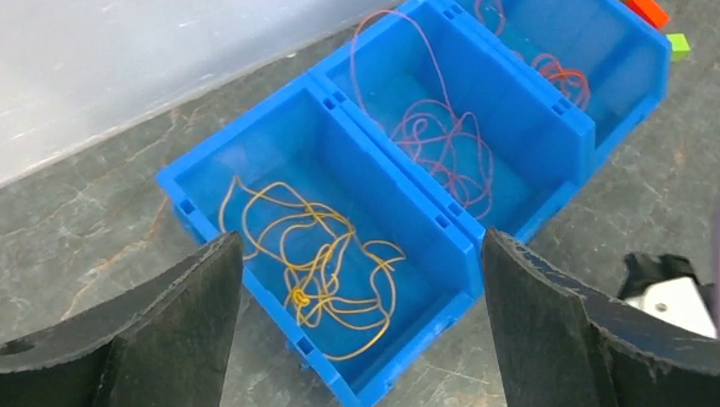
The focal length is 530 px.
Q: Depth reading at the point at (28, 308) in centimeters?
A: 46.6 cm
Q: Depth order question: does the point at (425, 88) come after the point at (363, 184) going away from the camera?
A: Yes
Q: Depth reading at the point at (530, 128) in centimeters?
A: 50.3 cm
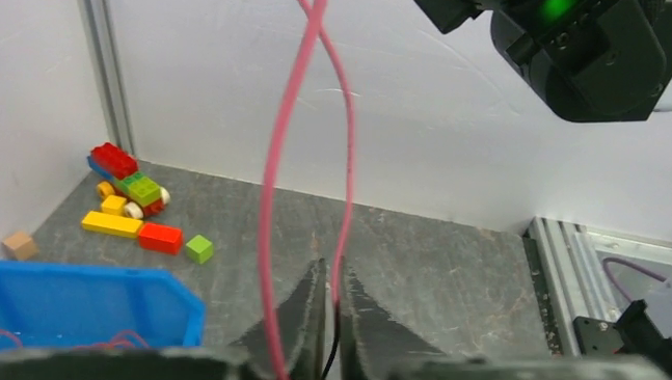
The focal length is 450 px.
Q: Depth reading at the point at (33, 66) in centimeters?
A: 55.9 cm
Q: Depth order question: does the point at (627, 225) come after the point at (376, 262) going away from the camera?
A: Yes
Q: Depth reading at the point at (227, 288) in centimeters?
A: 57.6 cm
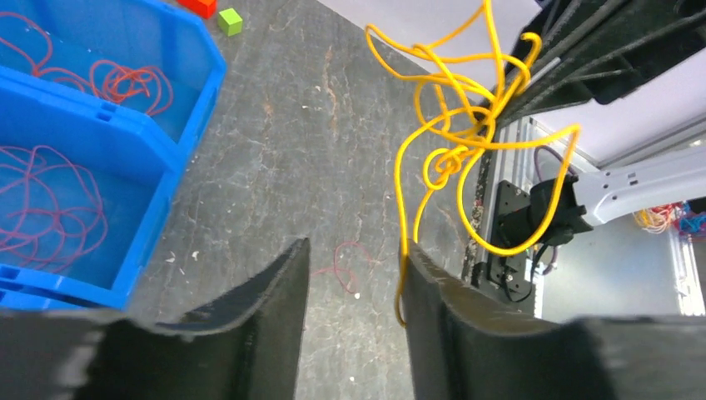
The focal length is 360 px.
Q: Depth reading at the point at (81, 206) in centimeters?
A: 37.4 cm
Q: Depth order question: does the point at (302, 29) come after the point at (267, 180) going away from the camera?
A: Yes
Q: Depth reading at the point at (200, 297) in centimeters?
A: 39.2 cm
